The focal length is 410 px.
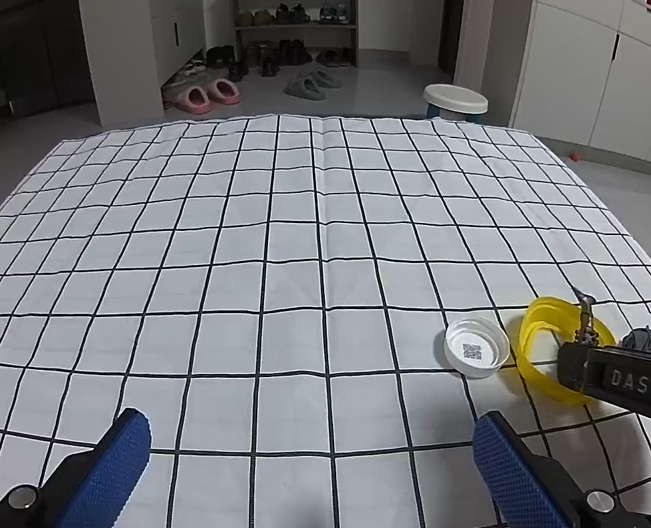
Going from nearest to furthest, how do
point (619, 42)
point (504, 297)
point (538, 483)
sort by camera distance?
point (538, 483) < point (504, 297) < point (619, 42)

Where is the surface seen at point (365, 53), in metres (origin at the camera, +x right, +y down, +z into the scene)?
(0.283, -1.475, 2.591)

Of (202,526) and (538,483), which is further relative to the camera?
(202,526)

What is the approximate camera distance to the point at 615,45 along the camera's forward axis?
116.4cm

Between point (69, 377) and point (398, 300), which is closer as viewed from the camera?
point (69, 377)

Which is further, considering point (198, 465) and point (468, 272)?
point (468, 272)

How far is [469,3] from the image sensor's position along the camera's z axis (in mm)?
1578

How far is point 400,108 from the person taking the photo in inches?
72.31

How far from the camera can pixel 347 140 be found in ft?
1.461

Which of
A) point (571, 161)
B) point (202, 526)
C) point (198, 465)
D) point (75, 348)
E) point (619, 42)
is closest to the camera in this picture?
point (202, 526)

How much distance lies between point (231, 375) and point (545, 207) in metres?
0.328

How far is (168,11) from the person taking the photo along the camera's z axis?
1664 mm

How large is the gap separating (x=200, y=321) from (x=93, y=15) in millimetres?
1862

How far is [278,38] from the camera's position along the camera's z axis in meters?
2.460

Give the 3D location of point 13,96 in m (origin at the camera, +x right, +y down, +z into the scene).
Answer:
(-2.039, -1.178, 1.972)

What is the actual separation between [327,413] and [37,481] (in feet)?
0.531

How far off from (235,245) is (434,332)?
0.155m

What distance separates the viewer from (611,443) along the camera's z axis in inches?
6.97

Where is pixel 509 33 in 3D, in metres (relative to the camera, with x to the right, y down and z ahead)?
(0.724, -0.925, 1.315)

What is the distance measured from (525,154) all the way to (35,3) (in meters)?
2.682

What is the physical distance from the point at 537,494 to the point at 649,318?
0.284m

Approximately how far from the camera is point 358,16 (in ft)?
8.051

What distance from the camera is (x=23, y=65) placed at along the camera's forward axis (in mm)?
1848
